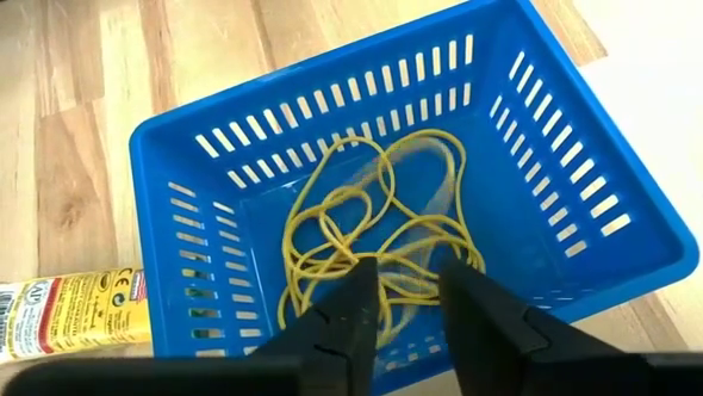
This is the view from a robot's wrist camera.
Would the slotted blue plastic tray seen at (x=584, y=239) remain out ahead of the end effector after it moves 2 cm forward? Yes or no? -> yes
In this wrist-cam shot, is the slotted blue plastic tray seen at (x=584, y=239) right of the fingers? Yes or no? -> yes
